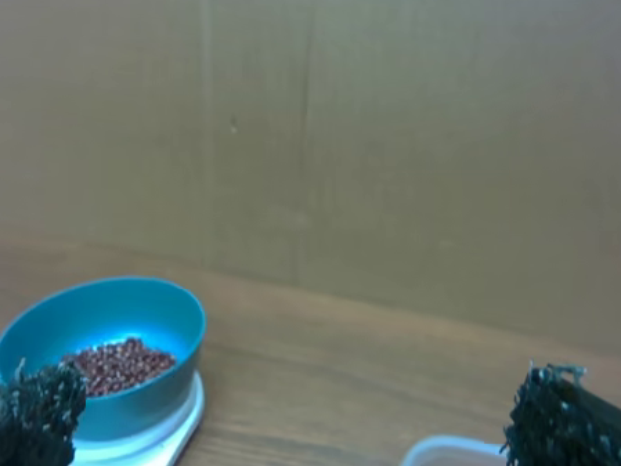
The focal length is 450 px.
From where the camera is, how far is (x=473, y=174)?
527 millimetres

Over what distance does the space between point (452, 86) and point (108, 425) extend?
46.5cm

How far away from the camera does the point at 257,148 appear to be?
59.5 cm

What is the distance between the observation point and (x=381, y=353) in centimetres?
54.0

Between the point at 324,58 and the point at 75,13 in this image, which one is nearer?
the point at 324,58

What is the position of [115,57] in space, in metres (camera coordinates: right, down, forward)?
(-0.268, -0.241, 0.606)

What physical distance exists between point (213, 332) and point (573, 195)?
44.9cm

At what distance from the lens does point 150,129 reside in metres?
0.634

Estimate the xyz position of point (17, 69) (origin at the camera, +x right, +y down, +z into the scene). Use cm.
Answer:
(-44.3, -24.7, 66.3)

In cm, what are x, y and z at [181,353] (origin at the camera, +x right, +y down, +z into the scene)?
(-12.6, 11.8, 44.1)

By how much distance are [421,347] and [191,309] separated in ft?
0.942

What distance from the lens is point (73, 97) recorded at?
2.139ft

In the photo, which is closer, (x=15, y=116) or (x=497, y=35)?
(x=497, y=35)

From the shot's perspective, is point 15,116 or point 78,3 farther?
point 15,116

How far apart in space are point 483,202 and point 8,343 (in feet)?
1.655

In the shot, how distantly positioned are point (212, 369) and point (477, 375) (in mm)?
300

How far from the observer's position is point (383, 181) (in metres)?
0.562

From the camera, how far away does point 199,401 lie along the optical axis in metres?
0.427

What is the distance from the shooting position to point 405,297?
61.5cm

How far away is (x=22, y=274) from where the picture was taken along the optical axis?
655mm

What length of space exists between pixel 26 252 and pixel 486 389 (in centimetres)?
70.3

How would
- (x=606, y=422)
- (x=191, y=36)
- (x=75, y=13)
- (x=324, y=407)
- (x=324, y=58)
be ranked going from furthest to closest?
(x=75, y=13), (x=191, y=36), (x=324, y=58), (x=324, y=407), (x=606, y=422)

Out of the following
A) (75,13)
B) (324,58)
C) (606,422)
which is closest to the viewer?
(606,422)
